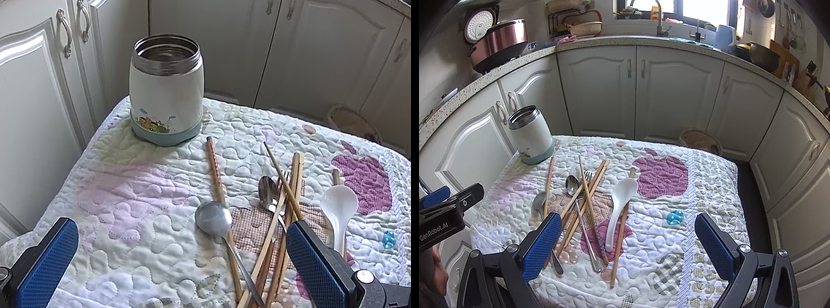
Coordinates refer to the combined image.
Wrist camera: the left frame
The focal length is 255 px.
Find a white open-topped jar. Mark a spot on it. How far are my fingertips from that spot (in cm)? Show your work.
Where the fingertips would meet: at (180, 220), depth ≈ 13.1 cm
White open-topped jar: at (166, 91), depth ≈ 28.9 cm
Ahead = object depth − fingertip depth = 28.9 − 13.1 = 15.8 cm
Right of the fingertips ≈ -1.6 cm
Down from the fingertips ≈ -10.8 cm
Straight-line distance = √(ahead² + right² + down²) = √(15.8² + (-1.6)² + (-10.8)²) = 19.2 cm
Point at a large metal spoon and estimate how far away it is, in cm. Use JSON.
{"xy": [215, 218], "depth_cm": 28.0}
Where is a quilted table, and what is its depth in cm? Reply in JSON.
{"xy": [119, 202], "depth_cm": 29.3}
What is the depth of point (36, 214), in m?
0.486
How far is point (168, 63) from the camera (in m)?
0.271
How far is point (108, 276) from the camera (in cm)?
23.6
